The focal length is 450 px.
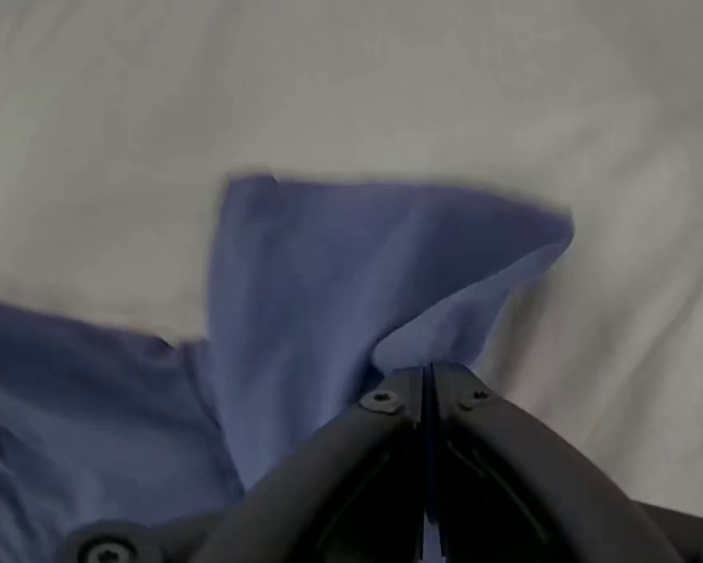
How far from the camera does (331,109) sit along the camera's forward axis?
0.265 m

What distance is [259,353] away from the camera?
0.624ft

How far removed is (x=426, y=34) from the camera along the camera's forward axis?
0.275m

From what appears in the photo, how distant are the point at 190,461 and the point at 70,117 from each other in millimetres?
308

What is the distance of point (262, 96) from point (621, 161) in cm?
22.9

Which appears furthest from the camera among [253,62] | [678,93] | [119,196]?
[253,62]

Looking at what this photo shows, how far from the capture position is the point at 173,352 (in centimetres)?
22.1

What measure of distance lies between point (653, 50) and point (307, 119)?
0.768ft

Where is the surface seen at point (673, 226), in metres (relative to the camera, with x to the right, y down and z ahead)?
(0.156, -0.020, 0.182)

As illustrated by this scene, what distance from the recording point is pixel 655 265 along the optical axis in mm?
180

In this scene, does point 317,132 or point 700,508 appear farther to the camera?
point 317,132

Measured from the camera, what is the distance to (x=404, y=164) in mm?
235

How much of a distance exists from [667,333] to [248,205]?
0.210 m

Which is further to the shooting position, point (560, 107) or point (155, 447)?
point (560, 107)

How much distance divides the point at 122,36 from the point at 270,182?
306 millimetres

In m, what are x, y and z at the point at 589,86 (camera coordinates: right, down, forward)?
(0.140, -0.112, 0.224)

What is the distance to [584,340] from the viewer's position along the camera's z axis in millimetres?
180

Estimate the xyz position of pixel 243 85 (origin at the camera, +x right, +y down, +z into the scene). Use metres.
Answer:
(-0.080, -0.133, 0.295)

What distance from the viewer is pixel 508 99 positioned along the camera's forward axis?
0.772 feet

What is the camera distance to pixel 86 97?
1.123 ft

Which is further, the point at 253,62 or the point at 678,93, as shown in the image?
the point at 253,62

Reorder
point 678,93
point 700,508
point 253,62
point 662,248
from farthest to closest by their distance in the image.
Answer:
1. point 253,62
2. point 678,93
3. point 662,248
4. point 700,508

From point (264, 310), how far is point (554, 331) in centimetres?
12.6
